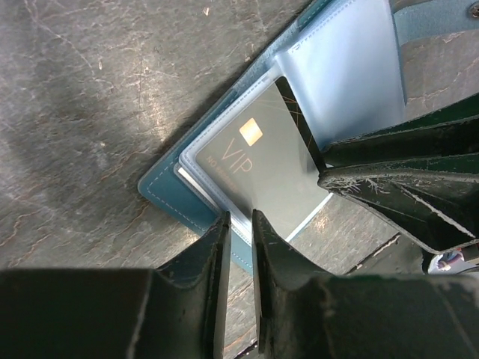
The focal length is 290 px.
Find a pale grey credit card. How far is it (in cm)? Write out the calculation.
Position in the image: (258, 160)
Opposite edges: (233, 202), (309, 132)
Span in the image = sqrt((309 - 233)**2 + (202 - 132)**2) = 103 px
Actual span ~ 5.2 cm
Depth = focal length * actual span / span in the image = 290 * 5.2 / 103 = 14.6 cm
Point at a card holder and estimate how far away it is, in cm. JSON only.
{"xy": [160, 185], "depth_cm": 12.2}
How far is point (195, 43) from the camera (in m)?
0.11
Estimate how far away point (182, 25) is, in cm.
10.8
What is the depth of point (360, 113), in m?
0.17
